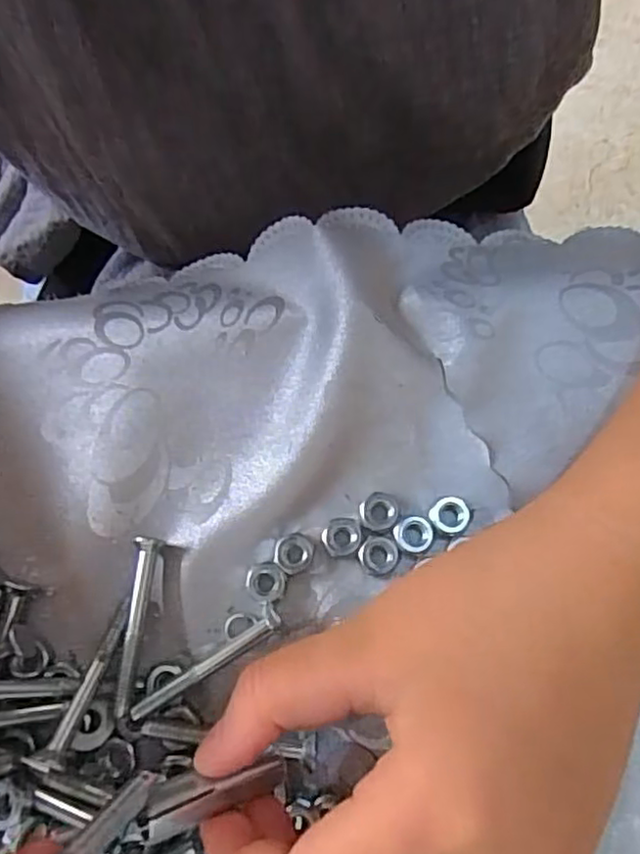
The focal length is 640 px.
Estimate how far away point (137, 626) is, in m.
0.210
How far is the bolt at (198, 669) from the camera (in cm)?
21.0
